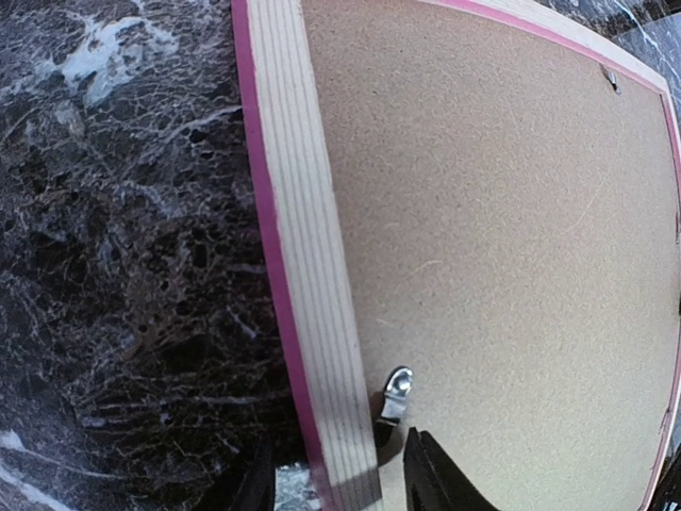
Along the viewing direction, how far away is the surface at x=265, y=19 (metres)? 0.080 metres
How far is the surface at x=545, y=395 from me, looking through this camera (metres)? 0.126 metres
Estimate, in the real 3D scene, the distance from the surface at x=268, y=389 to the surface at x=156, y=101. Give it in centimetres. 8.3 centimetres
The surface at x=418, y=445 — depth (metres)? 0.080 metres
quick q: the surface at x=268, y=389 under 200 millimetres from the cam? yes
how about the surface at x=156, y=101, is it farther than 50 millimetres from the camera yes
